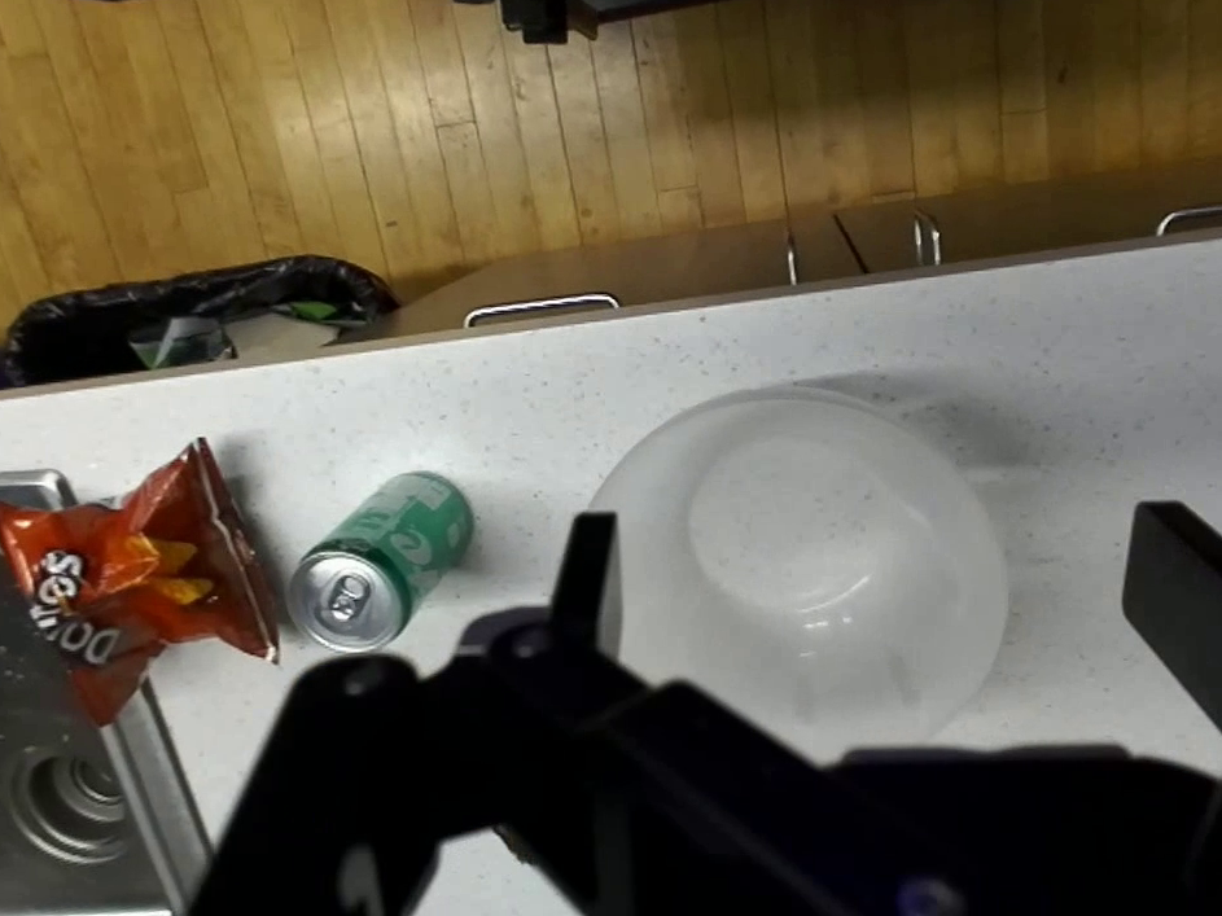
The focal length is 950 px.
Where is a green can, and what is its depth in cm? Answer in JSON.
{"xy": [368, 574], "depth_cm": 43.1}
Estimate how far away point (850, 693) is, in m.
0.505
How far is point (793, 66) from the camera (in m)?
1.185
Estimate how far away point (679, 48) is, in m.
1.187
